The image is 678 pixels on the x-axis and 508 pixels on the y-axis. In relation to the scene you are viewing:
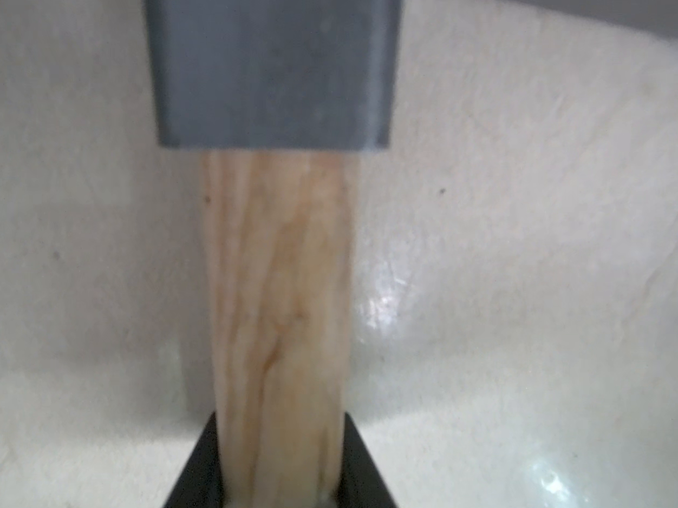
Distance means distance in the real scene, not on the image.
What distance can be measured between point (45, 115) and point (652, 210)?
135 millimetres

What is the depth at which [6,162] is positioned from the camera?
0.066 metres

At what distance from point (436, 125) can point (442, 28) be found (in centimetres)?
1.7

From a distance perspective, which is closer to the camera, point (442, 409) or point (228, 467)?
point (228, 467)

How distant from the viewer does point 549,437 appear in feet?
0.384

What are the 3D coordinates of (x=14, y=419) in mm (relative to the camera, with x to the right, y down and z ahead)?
(-86, 42, 88)

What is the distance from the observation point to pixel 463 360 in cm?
10.3

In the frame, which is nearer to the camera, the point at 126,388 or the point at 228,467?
the point at 228,467

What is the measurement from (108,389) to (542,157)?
11.7 centimetres

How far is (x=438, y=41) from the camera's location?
7.3cm

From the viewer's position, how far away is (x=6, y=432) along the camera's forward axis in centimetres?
8.9

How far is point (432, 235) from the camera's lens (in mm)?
88

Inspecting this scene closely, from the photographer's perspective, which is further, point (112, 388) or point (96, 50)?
point (112, 388)

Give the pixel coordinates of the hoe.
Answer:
(280, 275)

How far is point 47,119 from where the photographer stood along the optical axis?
0.212ft

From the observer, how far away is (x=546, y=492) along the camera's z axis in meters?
0.126

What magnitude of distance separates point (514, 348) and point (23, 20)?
0.130m

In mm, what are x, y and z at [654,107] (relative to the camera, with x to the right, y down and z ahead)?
(65, -29, 85)
